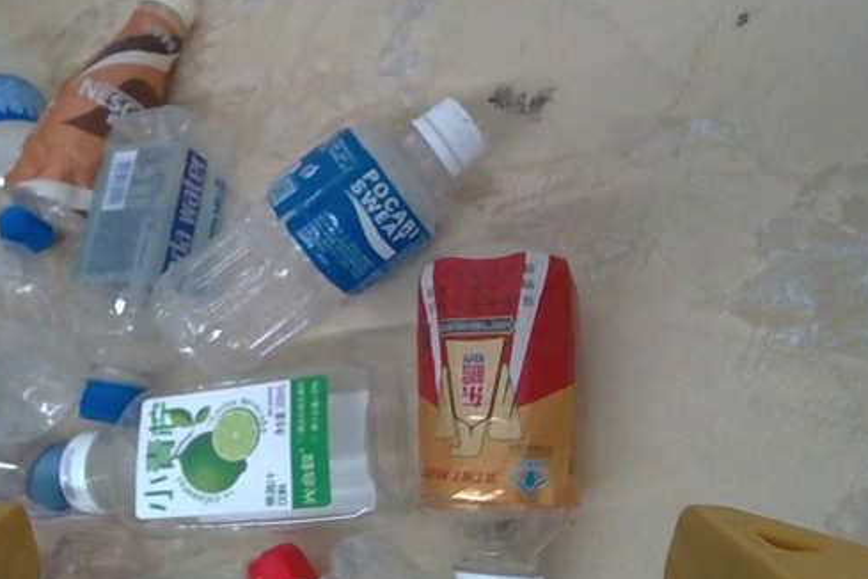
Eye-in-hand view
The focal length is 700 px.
If I push the lime-label bottle @ (226, 450) from its left side, will it move away from the centre or toward the centre of the photo?

toward the centre

Suppose an object were set at the exact midpoint of the red-and-orange bottle @ (496, 377) and the lime-label bottle @ (226, 450). Would it show up left of the red-and-orange bottle @ (496, 377) in the image?

yes

Does moving the Pocari Sweat bottle @ (350, 210) rightward, as the camera sees it, eat into the gap between it and the red-and-orange bottle @ (496, 377)?

yes

